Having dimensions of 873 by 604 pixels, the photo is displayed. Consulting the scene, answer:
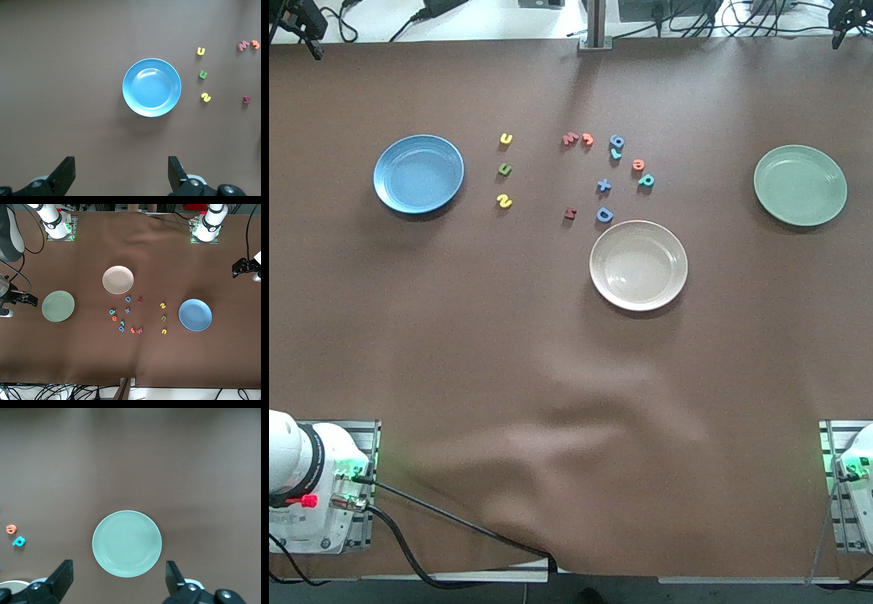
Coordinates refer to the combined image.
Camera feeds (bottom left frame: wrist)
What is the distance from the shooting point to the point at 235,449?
1.464ft

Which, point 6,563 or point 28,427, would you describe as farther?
point 6,563

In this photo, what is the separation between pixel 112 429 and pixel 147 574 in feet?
1.452

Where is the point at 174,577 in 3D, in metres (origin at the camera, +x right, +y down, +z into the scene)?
(0.033, 0.055, 0.121)

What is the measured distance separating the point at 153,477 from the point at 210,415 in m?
0.232

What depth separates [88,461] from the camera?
44.7 centimetres

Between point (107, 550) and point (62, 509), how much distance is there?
17.9 centimetres

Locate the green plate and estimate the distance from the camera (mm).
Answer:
(127, 543), 472 mm

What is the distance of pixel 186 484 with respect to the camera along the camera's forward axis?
457mm

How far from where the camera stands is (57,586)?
11.7cm

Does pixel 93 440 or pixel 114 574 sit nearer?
pixel 93 440

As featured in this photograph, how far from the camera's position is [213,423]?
438 mm

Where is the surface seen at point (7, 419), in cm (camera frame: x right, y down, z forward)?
(-34.3, -24.0, 43.3)

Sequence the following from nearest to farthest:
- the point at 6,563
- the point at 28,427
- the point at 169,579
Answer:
the point at 169,579 < the point at 28,427 < the point at 6,563

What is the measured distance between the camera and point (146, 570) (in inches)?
18.40

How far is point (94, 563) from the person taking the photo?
48.3 cm

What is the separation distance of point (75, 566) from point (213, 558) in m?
0.428

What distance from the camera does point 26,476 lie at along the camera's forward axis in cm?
45.1
